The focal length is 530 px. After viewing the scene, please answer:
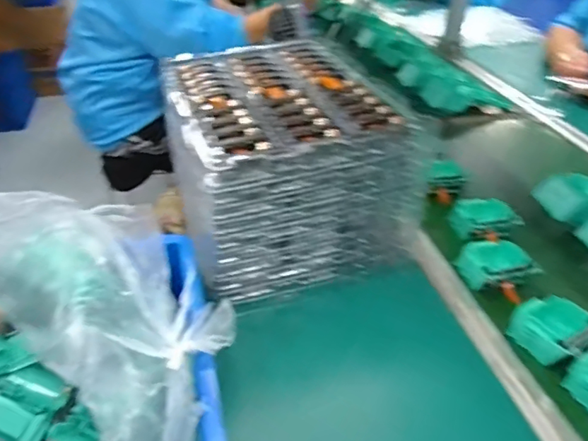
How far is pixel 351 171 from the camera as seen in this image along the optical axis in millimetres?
610

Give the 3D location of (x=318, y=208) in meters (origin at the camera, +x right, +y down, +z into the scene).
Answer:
(0.029, -0.014, 0.621)

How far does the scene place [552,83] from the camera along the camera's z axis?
123.4cm

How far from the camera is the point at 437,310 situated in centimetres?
66.5

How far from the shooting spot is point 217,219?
583mm

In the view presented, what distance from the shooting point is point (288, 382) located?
651 mm

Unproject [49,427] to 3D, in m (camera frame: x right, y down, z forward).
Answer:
(-0.252, 0.213, 0.534)

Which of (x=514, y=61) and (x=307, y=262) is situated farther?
(x=514, y=61)

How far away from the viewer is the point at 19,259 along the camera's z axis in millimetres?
581

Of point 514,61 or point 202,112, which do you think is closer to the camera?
point 202,112

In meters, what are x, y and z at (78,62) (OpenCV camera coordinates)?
(-0.602, -0.442, 1.453)

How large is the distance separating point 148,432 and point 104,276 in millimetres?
198

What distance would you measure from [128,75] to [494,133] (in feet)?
3.193

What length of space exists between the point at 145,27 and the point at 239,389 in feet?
3.670

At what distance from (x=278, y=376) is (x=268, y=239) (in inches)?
6.88

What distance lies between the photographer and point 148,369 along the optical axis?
0.519 meters

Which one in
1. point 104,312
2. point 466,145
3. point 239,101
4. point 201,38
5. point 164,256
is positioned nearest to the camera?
point 104,312

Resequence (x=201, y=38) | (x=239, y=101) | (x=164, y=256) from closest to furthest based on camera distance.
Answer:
(x=164, y=256) < (x=239, y=101) < (x=201, y=38)

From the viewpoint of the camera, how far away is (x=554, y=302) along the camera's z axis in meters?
0.636

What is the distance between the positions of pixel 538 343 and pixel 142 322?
1.432ft

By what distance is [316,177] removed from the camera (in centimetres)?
59.8

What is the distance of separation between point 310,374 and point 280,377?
0.121 ft

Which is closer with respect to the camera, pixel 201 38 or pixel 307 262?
pixel 307 262
